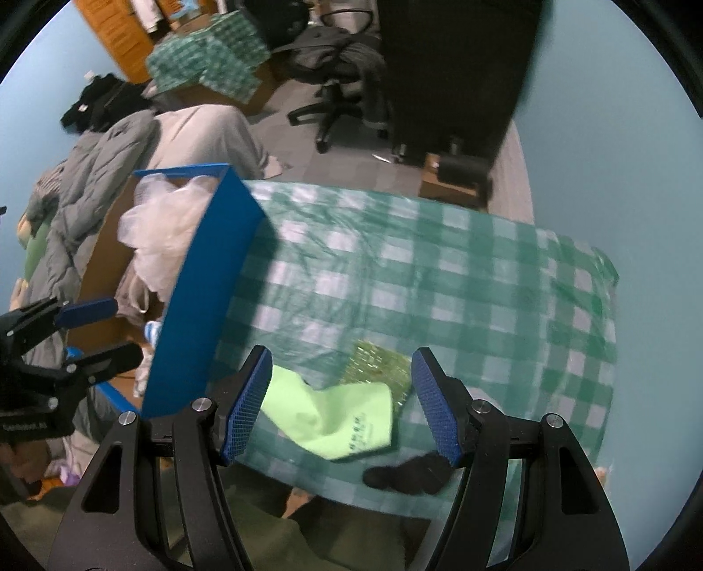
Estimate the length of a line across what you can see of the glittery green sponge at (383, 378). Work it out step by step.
True span: about 7.3 cm
Edge pixels: (347, 363), (410, 390)
Apparent span = sqrt((410 - 347)^2 + (390 - 363)^2) = 69 px
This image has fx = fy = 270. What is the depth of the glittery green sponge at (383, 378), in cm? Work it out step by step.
Depth = focal length * true span / apparent span = 270 * 7.3 / 69 = 28.6 cm
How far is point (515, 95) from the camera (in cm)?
59.9
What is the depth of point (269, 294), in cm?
33.4
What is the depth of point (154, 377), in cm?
21.4
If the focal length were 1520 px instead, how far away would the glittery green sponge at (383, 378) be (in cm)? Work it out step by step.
Depth = focal length * true span / apparent span = 1520 * 7.3 / 69 = 160.8 cm
